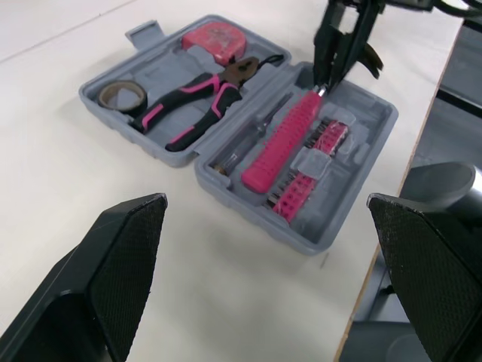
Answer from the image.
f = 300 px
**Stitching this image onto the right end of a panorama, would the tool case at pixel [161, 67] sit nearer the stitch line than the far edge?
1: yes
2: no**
1

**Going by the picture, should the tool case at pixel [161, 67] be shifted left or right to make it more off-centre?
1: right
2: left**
2

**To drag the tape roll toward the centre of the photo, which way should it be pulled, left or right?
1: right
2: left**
1

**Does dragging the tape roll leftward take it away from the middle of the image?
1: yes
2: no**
1

